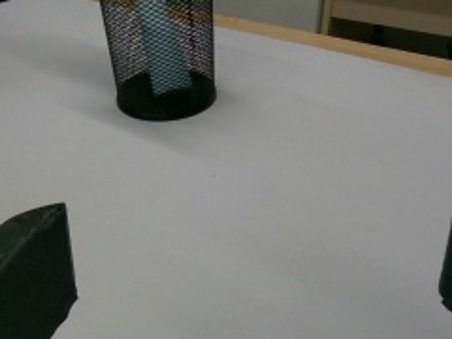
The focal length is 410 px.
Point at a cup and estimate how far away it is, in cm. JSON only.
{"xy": [164, 44], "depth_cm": 28.3}
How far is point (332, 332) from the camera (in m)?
0.176
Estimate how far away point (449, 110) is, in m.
0.320
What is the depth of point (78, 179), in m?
0.262
